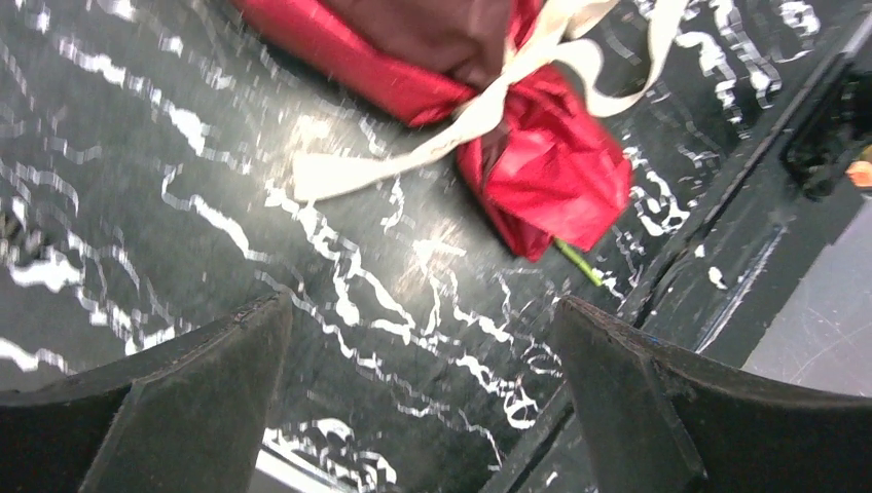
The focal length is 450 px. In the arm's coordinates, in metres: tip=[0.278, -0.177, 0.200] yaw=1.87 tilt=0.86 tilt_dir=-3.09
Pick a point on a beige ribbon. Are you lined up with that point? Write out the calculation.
Beige ribbon: at (328, 175)
Where the gripper would land if lowered straight down: (356, 263)
Offset right in the image ≈ -0.019 m
Offset up in the image ≈ 0.063 m
Image right, in the arm's axes = (cos(yaw), sin(yaw)) = (cos(1.87), sin(1.87)) = (-0.295, 0.956)
Image up, in the arm's axes = (-sin(yaw), cos(yaw)) = (-0.956, -0.295)
Move = offset right × image right + offset up × image up = -0.019 × (-0.295, 0.956) + 0.063 × (-0.956, -0.295) = (-0.055, -0.037) m
Goal = tip + move = (0.278, -0.177) + (-0.055, -0.037) = (0.223, -0.214) m
Distance to move = √((-0.055)² + (-0.037)²) = 0.066 m
Lined up (within 0.02 m)? 0.066 ≥ 0.02, so no
